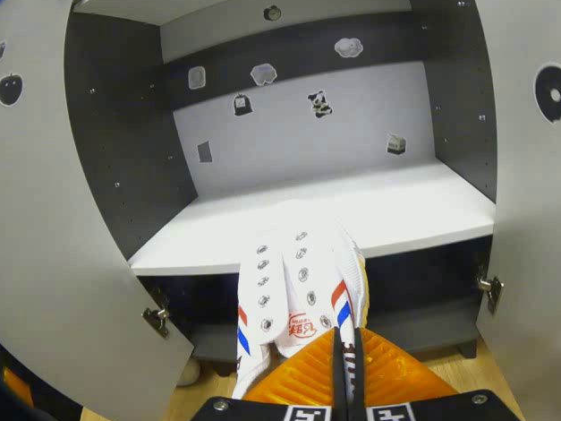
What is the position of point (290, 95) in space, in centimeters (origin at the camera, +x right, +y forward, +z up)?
(1.6, 76.4, 37.4)

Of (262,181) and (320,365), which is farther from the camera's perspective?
(262,181)

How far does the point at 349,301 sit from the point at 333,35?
80.3 centimetres

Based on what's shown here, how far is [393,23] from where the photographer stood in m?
0.603

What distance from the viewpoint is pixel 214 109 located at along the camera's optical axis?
0.820 m

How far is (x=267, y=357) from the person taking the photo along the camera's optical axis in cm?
14.2

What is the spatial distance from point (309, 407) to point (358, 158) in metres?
0.825

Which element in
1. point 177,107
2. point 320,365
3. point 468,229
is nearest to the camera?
point 320,365

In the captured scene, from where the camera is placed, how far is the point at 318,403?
78mm

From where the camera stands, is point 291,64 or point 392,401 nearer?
point 392,401

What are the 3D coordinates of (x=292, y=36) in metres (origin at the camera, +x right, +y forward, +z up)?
(0.004, 0.674, 0.556)

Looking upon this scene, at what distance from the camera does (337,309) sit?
0.456ft

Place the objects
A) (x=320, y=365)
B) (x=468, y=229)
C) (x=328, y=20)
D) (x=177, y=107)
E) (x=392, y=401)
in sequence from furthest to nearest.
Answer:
(x=177, y=107) → (x=328, y=20) → (x=468, y=229) → (x=320, y=365) → (x=392, y=401)

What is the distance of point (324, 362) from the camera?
0.104m

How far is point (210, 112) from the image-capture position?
82.6cm

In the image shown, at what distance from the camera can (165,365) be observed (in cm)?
64.3

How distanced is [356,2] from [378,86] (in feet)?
1.011

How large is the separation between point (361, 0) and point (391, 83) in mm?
311

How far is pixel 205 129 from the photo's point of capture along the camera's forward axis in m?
0.854

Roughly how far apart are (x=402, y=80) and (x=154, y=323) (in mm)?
1038

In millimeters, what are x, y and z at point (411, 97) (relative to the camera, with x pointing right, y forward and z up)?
(368, 706, 377)

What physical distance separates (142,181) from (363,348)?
2.607ft
